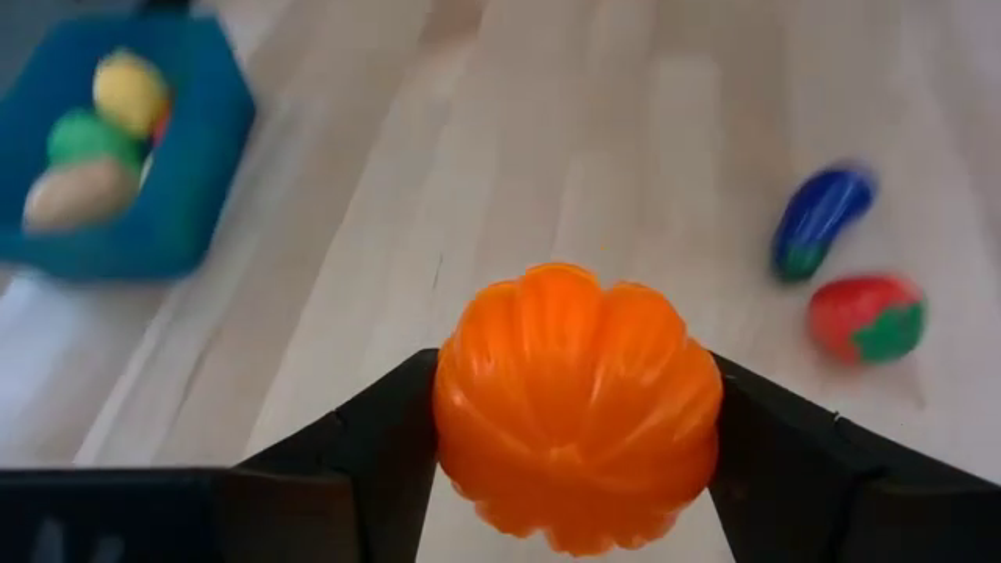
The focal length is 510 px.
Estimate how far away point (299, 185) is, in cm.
34.1
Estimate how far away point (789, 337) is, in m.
0.262
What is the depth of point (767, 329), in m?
0.265
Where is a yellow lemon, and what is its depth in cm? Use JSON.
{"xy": [130, 86], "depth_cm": 33.7}
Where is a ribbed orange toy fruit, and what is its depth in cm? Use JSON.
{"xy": [579, 383], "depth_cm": 7.5}
